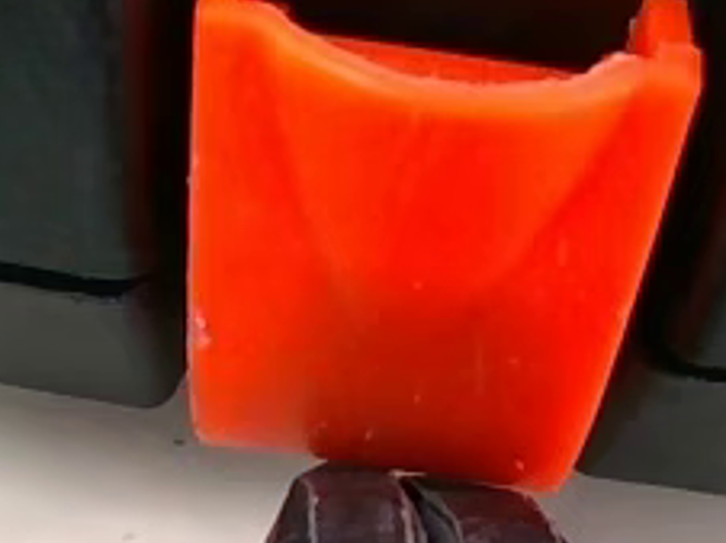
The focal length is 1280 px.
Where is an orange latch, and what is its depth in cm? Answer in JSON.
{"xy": [432, 236], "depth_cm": 6.8}
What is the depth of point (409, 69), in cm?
6.5
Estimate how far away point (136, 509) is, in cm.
11.1
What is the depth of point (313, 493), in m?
0.08
